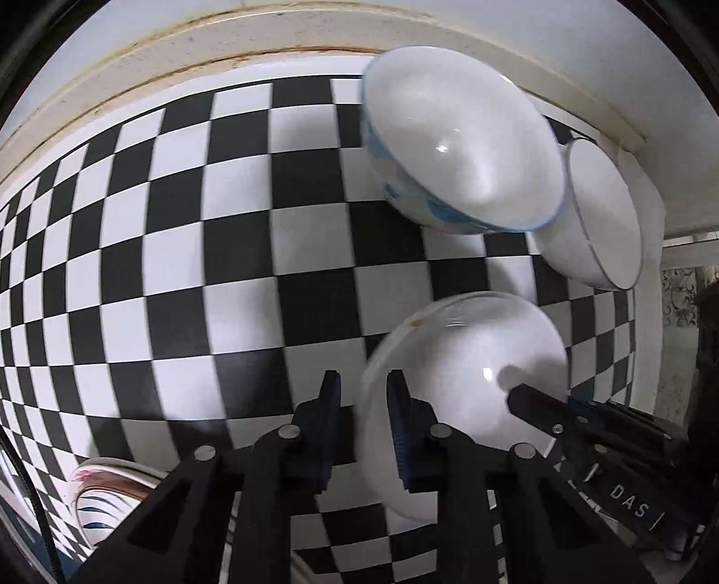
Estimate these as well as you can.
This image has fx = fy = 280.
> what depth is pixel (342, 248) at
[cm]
15.6
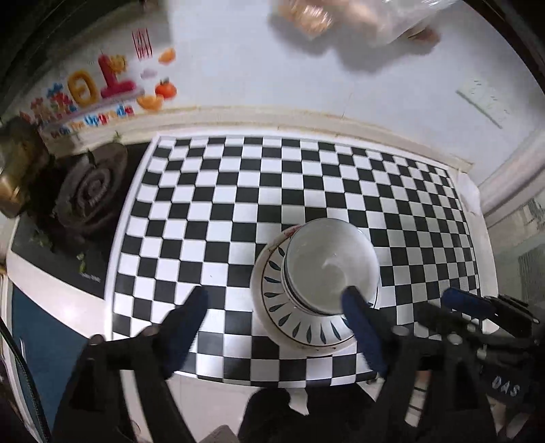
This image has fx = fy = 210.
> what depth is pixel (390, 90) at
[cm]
34.1
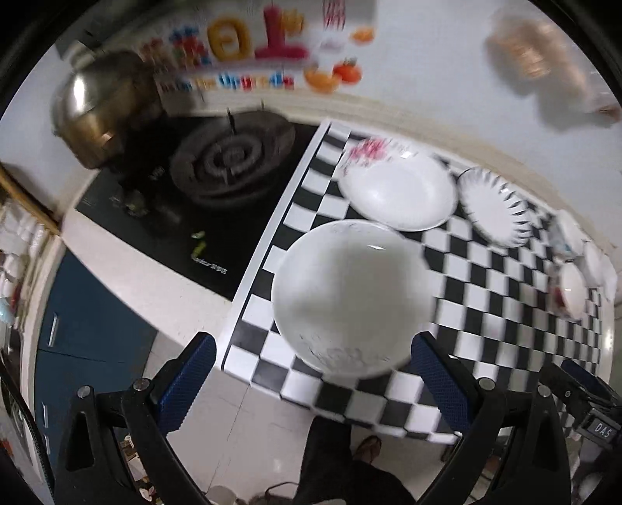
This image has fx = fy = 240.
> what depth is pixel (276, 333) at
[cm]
31.9
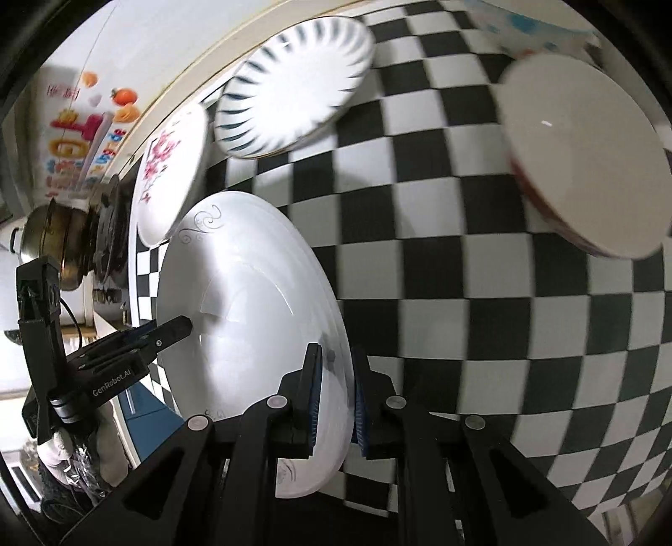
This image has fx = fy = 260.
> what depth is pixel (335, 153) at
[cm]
18.0
